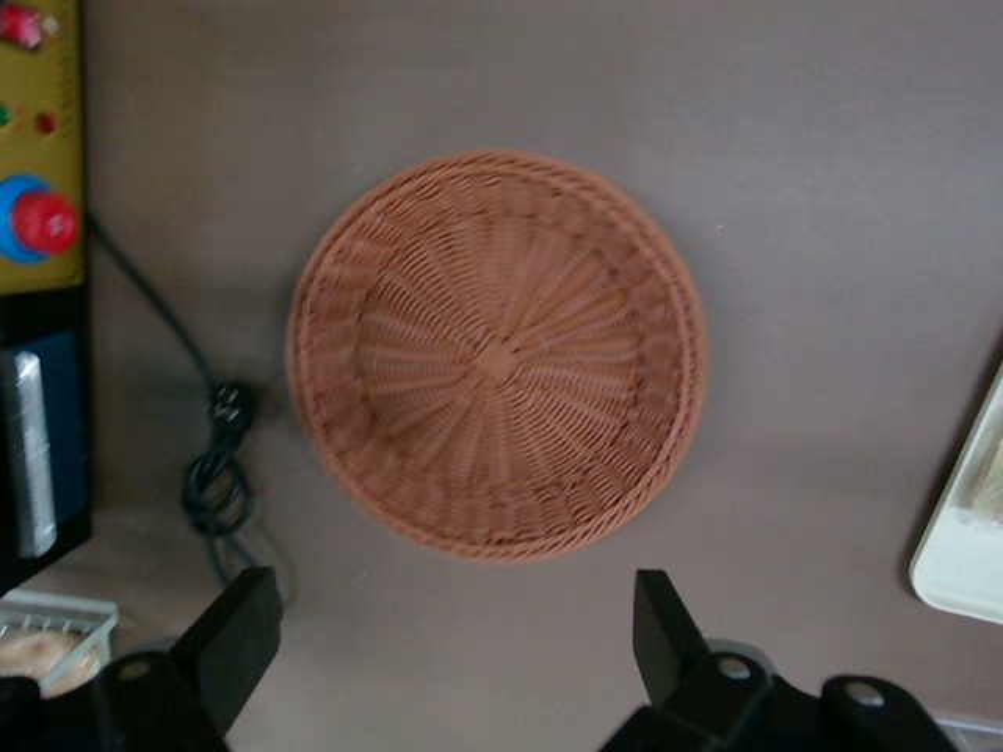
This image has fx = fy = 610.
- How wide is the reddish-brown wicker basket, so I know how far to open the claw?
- Edge to edge, the reddish-brown wicker basket spans 28.9 centimetres.
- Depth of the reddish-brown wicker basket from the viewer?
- The range from the camera to the reddish-brown wicker basket is 45.7 centimetres.
